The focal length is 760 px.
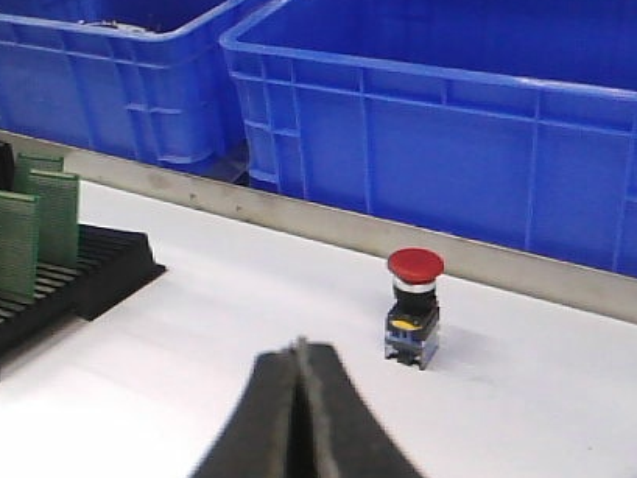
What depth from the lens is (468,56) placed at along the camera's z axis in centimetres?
88.1

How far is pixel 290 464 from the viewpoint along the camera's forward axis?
8.5 cm

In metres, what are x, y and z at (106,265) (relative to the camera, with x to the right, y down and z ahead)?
(-0.168, 0.021, 0.605)

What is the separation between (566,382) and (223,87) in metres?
0.430

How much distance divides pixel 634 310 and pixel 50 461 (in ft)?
1.394

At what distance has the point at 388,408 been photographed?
508mm

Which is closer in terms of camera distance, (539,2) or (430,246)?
(430,246)

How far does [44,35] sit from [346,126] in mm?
337

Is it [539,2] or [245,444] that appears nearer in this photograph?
[245,444]

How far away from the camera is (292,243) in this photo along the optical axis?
0.705 m

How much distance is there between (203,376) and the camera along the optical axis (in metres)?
0.536

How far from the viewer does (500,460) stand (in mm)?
470

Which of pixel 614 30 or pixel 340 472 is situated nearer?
pixel 340 472

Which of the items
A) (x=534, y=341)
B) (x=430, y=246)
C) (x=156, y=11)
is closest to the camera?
(x=534, y=341)

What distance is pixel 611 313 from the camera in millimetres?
604

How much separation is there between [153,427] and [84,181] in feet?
1.372

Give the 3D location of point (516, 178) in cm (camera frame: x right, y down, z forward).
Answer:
(15.1, -4.7, 59.4)

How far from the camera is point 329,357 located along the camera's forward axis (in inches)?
4.30

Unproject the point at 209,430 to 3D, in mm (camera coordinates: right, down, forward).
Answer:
(-69, 120, 490)

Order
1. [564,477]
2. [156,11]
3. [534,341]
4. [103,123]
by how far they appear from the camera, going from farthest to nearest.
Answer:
1. [156,11]
2. [103,123]
3. [534,341]
4. [564,477]

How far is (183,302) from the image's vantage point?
618 mm

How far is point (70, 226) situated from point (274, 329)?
0.586 feet
